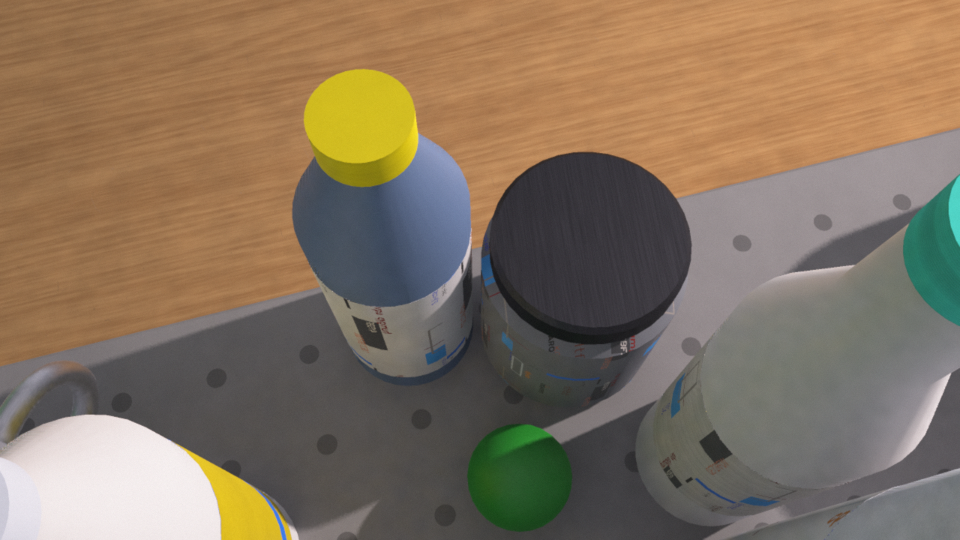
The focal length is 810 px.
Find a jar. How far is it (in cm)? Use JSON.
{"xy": [580, 276], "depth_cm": 28.0}
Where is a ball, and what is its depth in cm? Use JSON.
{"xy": [519, 477], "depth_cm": 31.1}
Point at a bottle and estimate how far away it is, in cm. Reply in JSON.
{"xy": [386, 229], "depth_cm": 24.2}
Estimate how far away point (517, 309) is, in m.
0.28
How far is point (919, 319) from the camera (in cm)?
16.1
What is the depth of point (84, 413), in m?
0.34
